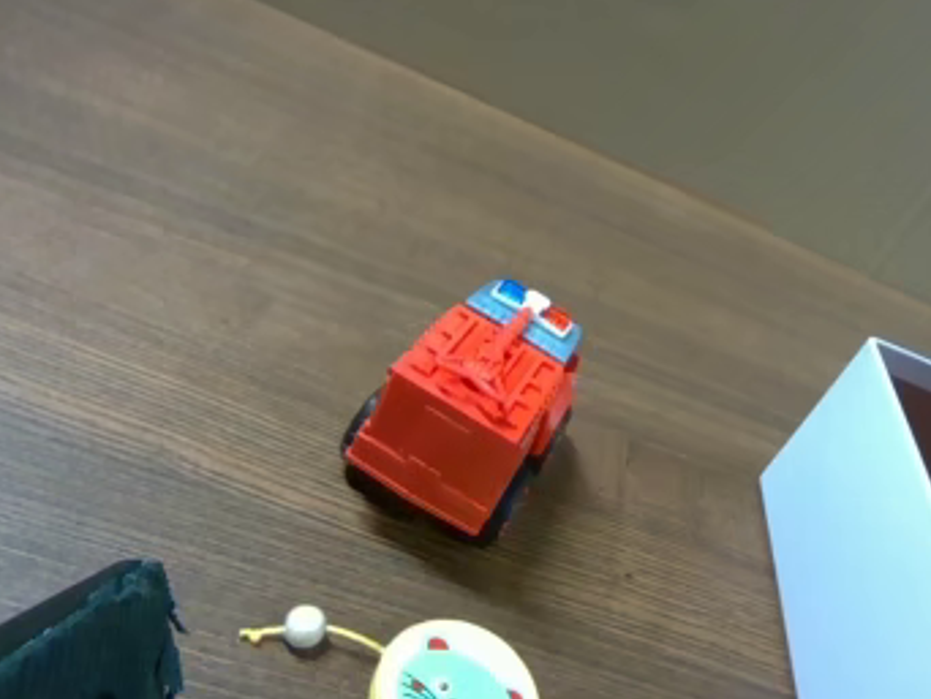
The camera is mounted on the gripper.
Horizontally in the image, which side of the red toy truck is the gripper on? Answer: Right.
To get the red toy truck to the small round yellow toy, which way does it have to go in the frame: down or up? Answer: Down.
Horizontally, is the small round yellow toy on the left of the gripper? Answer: Yes.
